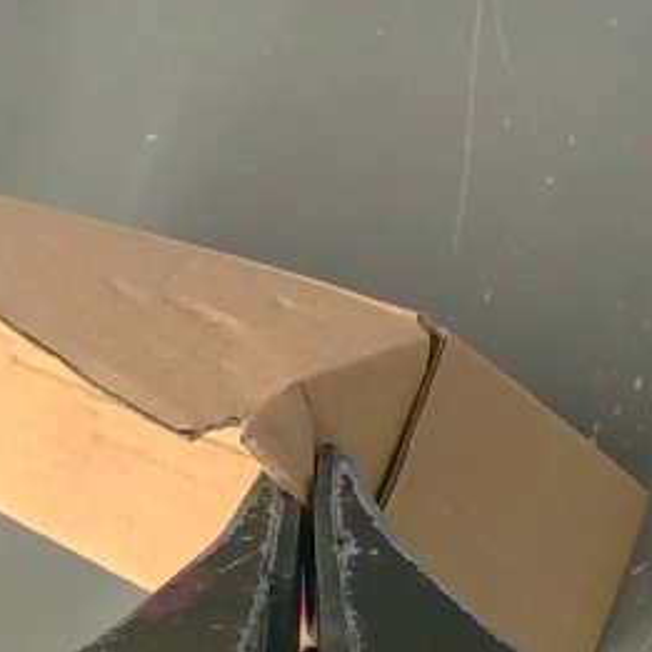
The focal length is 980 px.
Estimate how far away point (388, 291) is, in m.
0.381
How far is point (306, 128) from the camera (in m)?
0.420
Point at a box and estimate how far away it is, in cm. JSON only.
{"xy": [101, 378], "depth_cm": 13.4}
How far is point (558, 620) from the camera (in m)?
0.268
